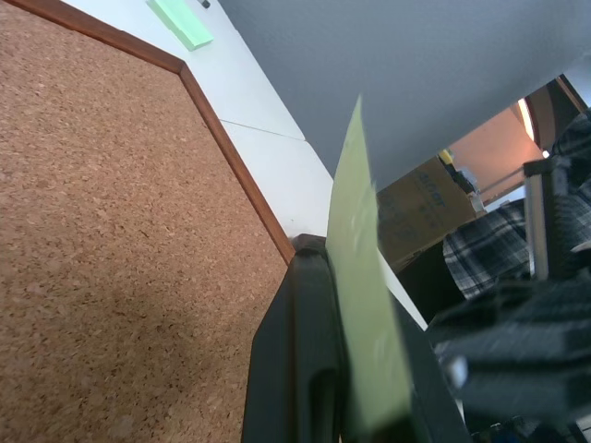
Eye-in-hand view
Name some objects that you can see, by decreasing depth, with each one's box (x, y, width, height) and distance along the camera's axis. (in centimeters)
- green sticky note: [147, 0, 66, 51]; 34.2 cm
- cork board: [0, 2, 285, 440]; 13.4 cm

